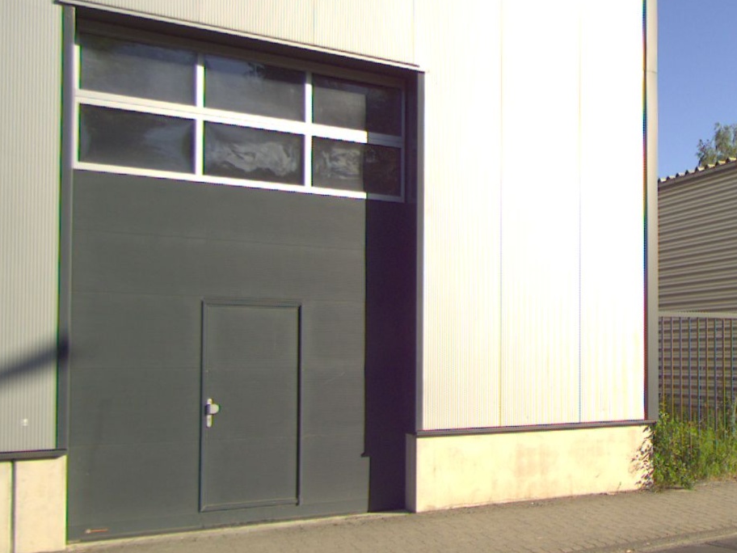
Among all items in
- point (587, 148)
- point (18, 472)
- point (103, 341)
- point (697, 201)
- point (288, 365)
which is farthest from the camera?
point (697, 201)

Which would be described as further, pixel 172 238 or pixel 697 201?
pixel 697 201

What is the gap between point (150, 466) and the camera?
24.3 ft

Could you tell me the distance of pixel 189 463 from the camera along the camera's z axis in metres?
7.53

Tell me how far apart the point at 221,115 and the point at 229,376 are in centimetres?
231

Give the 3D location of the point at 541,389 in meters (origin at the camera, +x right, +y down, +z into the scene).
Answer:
(1.85, 1.17, 8.38)

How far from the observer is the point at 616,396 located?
869 cm

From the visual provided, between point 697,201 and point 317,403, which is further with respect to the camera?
point 697,201

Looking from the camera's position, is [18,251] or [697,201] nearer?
[18,251]

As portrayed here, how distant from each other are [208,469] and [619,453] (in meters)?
4.43

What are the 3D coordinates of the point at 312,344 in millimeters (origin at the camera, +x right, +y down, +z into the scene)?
(-509, 630, 7927)

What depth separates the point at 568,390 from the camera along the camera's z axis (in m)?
8.50

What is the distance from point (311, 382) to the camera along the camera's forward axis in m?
7.81

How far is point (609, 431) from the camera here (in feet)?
28.4

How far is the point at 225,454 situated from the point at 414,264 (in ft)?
8.05

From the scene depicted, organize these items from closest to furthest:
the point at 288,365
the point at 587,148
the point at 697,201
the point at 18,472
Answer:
the point at 18,472 < the point at 288,365 < the point at 587,148 < the point at 697,201

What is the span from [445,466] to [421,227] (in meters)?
2.33

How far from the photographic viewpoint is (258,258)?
783cm

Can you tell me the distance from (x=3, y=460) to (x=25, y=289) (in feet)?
4.23

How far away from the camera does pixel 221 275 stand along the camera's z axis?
7701mm

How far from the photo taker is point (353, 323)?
8.12 m

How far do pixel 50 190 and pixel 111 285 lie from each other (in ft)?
2.87

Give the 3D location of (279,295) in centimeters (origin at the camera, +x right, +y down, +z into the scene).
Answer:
(-81, 18, 788)
